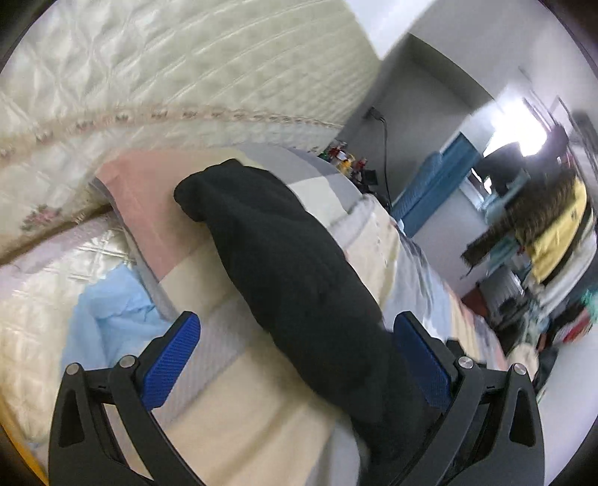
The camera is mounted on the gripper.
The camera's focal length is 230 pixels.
Seen from the camera, the quilted headboard at column 187, row 75 lies at a depth of 22 cm.
The z-distance from the camera to the spot at pixel column 362, row 197 is 61 cm.
The estimated depth of the spot at pixel column 186, row 81 from the camera is 23 cm.
The depth of the spot at pixel column 348, row 384 is 18 cm.
The depth of the spot at pixel column 440, row 105 is 88 cm.
Seen from the camera, the spot at pixel column 318, row 121 lies at a depth of 62 cm.
The spot at pixel column 193, row 385 has a depth from the camera of 17 cm.
